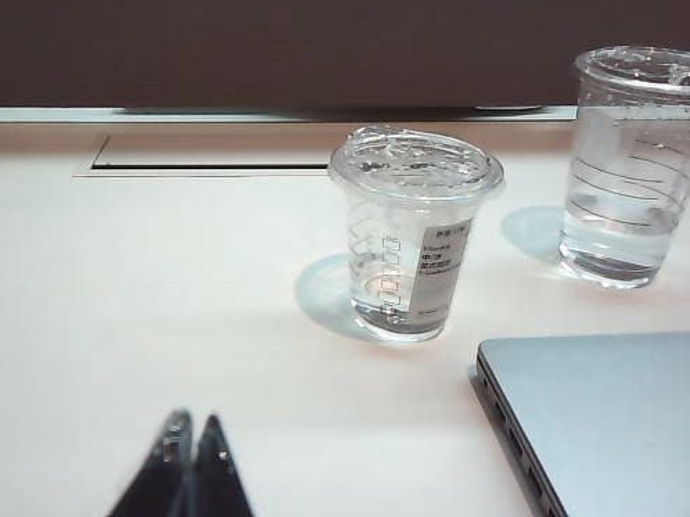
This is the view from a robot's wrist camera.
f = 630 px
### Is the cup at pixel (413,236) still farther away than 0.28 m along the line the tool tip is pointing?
no

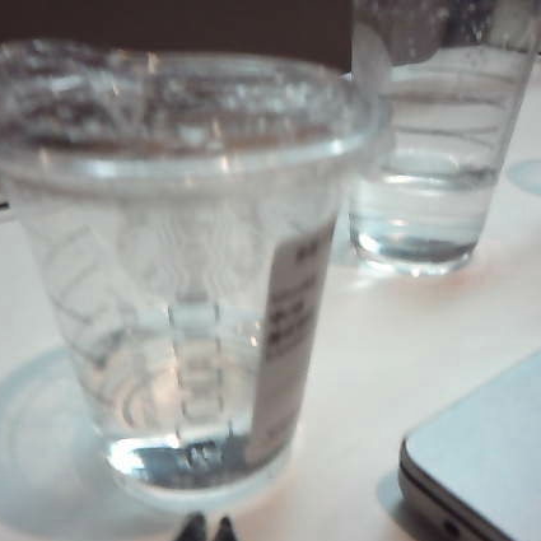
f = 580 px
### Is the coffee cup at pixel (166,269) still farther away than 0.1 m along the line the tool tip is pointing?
no

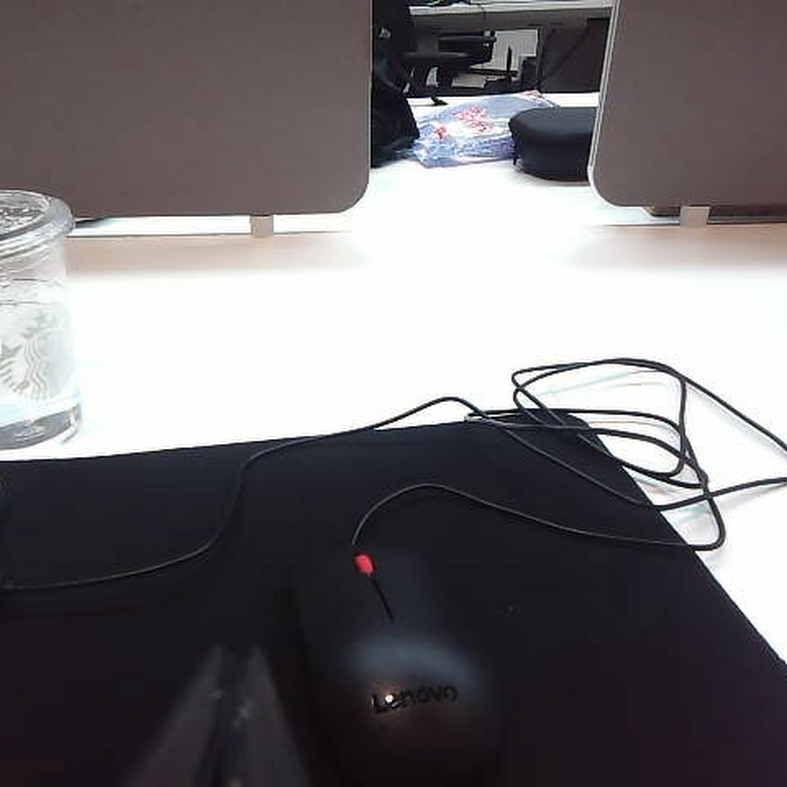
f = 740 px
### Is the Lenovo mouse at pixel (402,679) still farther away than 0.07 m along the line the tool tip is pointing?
yes

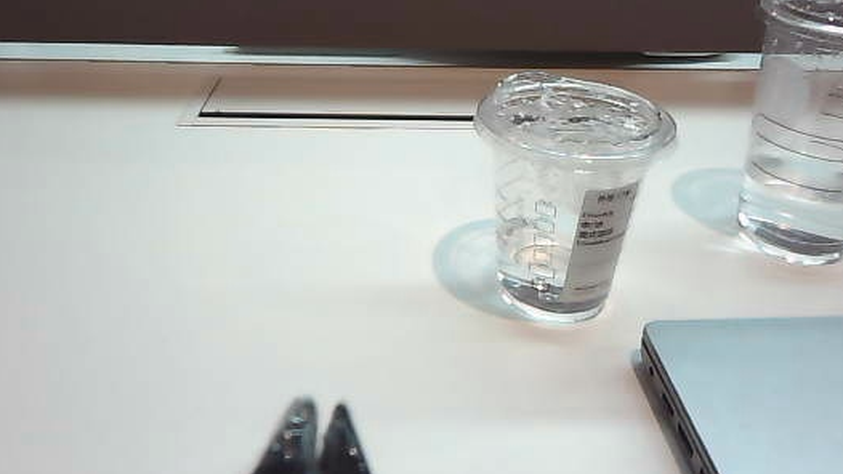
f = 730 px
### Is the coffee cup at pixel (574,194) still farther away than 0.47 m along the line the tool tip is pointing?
no

